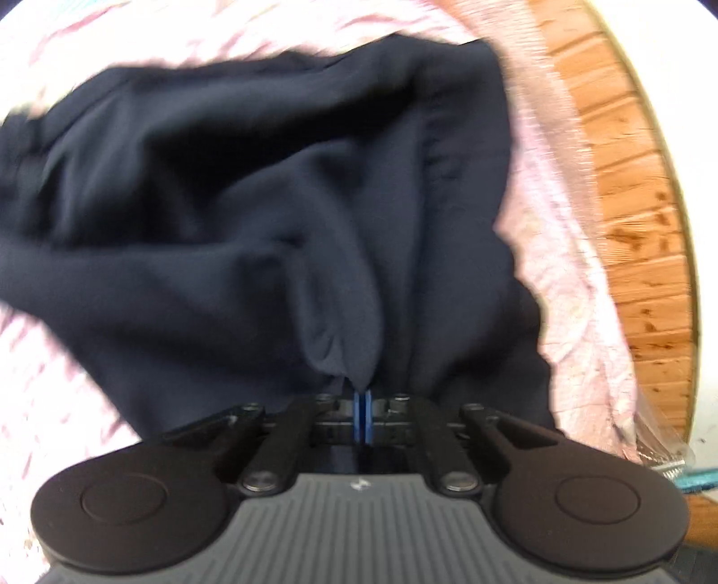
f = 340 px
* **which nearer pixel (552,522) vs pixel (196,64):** Pixel (552,522).
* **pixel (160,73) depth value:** 0.154 m.
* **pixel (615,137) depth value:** 0.329 m.
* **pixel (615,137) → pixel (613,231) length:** 0.164 m.
